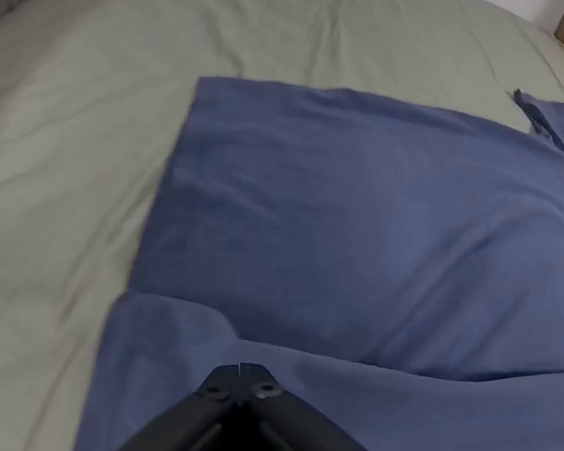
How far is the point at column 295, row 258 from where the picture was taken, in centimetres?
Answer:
Approximately 23.3 cm.
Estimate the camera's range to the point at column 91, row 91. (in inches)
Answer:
About 11.9 in.
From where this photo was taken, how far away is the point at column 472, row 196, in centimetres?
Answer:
Looks like 30.0 cm.
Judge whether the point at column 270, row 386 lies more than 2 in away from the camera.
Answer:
Yes.
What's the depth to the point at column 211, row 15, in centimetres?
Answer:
The point at column 211, row 15 sits about 42.9 cm away.
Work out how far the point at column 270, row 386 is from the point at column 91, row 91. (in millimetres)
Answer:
It comes to 336 mm.
